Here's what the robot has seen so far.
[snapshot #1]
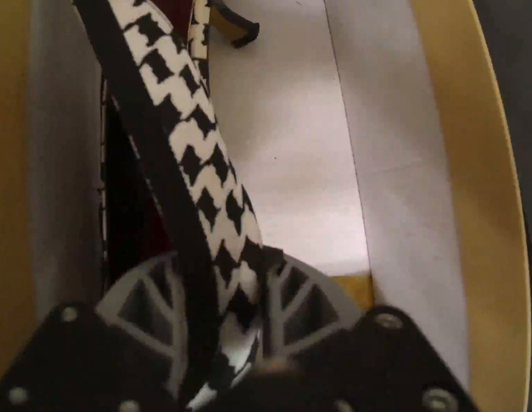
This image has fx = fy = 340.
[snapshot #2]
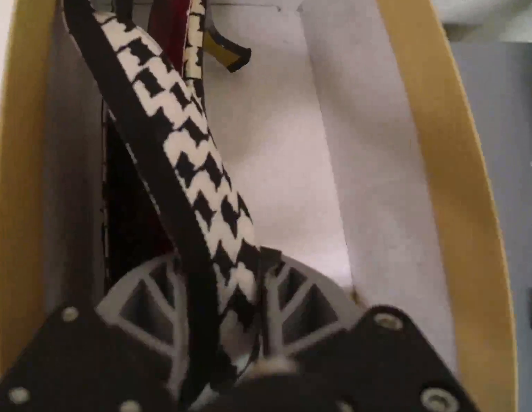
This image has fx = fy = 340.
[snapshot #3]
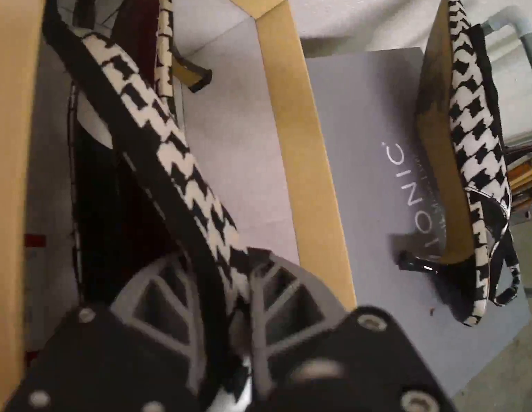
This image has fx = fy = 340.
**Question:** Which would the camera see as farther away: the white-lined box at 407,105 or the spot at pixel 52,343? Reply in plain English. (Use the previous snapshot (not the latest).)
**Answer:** Out of the white-lined box at 407,105 and the spot at pixel 52,343, the one further from the camera is the white-lined box at 407,105.

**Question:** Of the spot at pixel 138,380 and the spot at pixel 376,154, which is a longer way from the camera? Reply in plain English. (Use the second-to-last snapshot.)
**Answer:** Measured from the camera, the farther of the spot at pixel 138,380 and the spot at pixel 376,154 is the spot at pixel 376,154.

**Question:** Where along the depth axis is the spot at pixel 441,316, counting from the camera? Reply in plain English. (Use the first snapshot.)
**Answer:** Relative to the camera, the spot at pixel 441,316 sits at a depth of 12.9cm.

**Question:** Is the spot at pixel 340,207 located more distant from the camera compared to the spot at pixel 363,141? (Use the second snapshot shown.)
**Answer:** Yep

